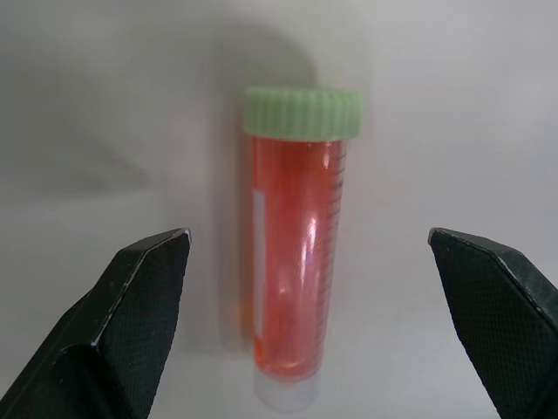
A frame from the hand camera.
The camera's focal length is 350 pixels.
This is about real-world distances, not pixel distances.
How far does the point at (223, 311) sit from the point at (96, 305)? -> 8.1 cm.
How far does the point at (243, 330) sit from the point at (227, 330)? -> 0.7 cm.
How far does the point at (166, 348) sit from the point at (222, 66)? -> 8.1 cm.
